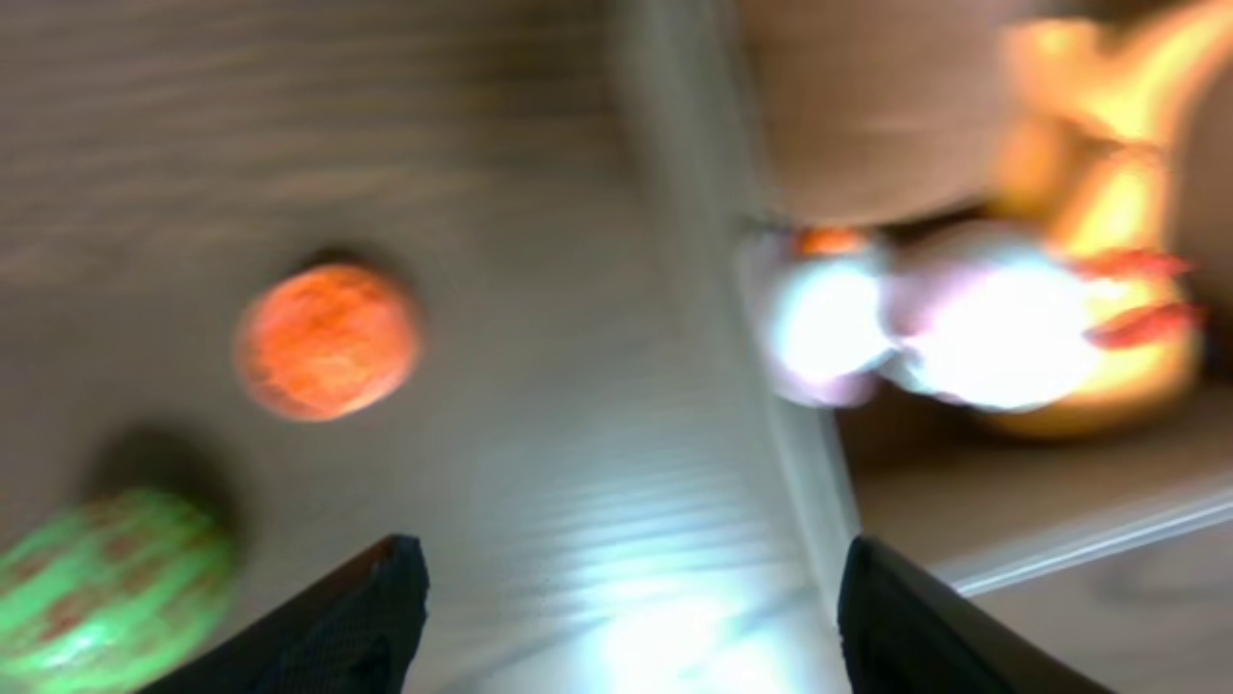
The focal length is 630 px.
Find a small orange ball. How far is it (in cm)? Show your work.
Pixel: (332, 346)
Opposite edges: (295, 278), (360, 408)
Size in the image = √((360 - 295)² + (408 - 278)²) = 145 px
True size ≈ 5.0 cm
Depth = focal length · true size / size in the image = 630 · 5.0 / 145 = 21.7 cm
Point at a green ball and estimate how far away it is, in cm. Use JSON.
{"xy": [118, 577], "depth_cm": 18.9}
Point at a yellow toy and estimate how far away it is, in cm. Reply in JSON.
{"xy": [1110, 87], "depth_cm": 19.0}
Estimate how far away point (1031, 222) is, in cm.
19.6
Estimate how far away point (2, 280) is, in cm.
23.3
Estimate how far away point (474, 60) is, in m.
0.237
